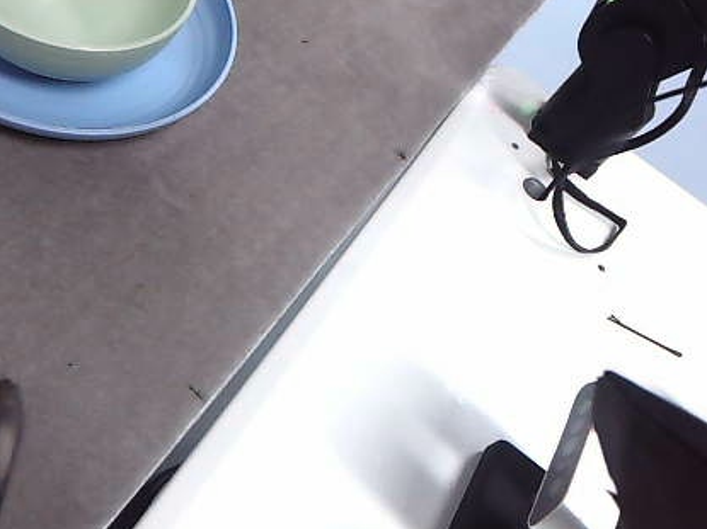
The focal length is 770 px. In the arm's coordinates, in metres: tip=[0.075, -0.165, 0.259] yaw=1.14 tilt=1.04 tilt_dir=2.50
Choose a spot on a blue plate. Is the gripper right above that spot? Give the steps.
Blue plate: pixel (137, 101)
Where the gripper would land: below the image
Offset right in the image ≈ -0.030 m
Offset up in the image ≈ 0.269 m
Image right, in the arm's axes = (cos(yaw), sin(yaw)) = (cos(1.14), sin(1.14)) = (0.418, 0.909)
Image up, in the arm's axes = (-sin(yaw), cos(yaw)) = (-0.909, 0.418)
Move = offset right * image right + offset up * image up = -0.030 * (0.418, 0.909) + 0.269 * (-0.909, 0.418) = (-0.257, 0.085) m
New position = tip + move = (0.075, -0.165) + (-0.257, 0.085) = (-0.182, -0.080) m
Length of the move = sqrt((-0.257)^2 + 0.085^2) = 0.271 m
Lined up (within 0.02 m)? 0.271 >= 0.02, so no
